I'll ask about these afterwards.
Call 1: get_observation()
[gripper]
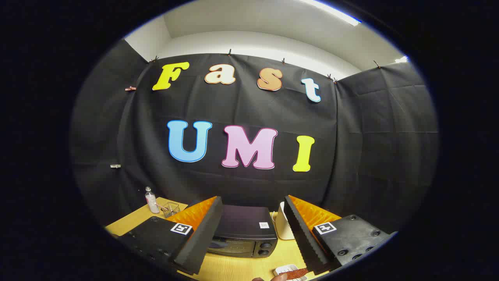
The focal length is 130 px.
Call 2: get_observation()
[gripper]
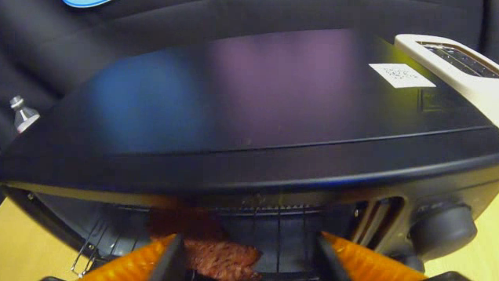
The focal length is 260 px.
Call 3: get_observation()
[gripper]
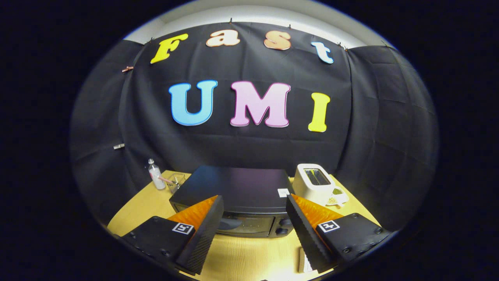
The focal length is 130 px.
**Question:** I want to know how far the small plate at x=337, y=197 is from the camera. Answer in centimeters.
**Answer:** Approximately 45.5 cm.

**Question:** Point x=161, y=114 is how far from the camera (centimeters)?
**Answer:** Approximately 69.7 cm.

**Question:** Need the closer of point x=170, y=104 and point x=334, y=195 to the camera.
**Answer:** Point x=334, y=195.

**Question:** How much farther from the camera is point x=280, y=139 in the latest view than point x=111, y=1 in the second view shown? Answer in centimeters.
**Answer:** 34.3 cm.

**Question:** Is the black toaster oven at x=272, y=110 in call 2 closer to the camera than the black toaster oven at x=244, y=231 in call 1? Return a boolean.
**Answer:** True

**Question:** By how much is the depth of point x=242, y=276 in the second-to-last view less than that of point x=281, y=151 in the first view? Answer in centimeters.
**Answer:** 70.7 cm.

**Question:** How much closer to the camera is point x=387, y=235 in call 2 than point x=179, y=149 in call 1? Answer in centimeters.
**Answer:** 64.5 cm.

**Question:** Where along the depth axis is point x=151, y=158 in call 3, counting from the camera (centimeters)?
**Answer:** Approximately 71.6 cm.

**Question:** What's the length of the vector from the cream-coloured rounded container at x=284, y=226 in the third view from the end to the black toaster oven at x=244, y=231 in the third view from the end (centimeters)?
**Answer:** Approximately 23.3 cm.

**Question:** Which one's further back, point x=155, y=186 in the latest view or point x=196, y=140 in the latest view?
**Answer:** Point x=196, y=140 in the latest view.

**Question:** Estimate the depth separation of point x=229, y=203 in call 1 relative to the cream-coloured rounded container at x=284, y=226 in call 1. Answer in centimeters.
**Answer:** Approximately 35.0 cm.

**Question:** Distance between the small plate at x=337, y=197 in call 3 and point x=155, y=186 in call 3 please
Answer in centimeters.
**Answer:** Approximately 89.5 cm.

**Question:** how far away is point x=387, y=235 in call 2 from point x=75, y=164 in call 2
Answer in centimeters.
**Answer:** Approximately 16.2 cm.

